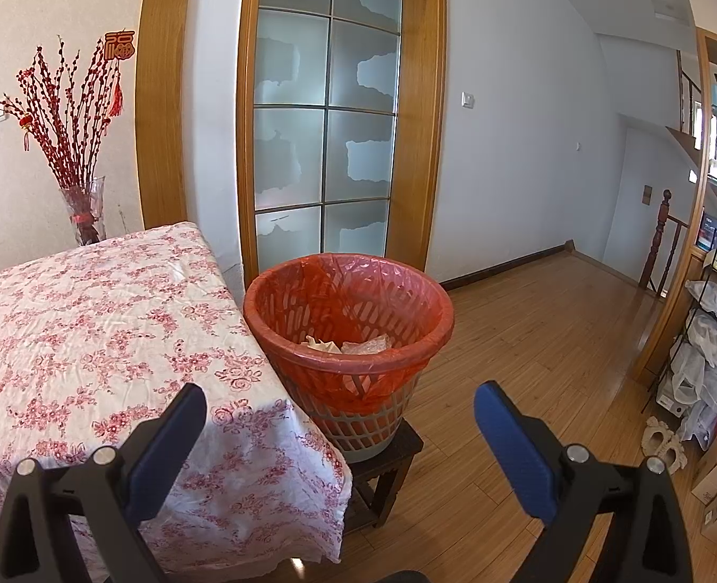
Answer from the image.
Operator: How long would a straight line from the spot at pixel (471, 205) to the spot at pixel (430, 301) be? Report lengths in cm. Round it.
Robot: The Euclidean distance from the spot at pixel (471, 205) to the spot at pixel (430, 301) measures 166 cm.
Operator: Let me know the depth of the spot at pixel (559, 90). Report lengths in cm. Round it.
Robot: The camera is separated from the spot at pixel (559, 90) by 203 cm.
Operator: Is the spot at pixel (307, 101) located more distant from the camera compared to the spot at pixel (379, 409)?
Robot: Yes.
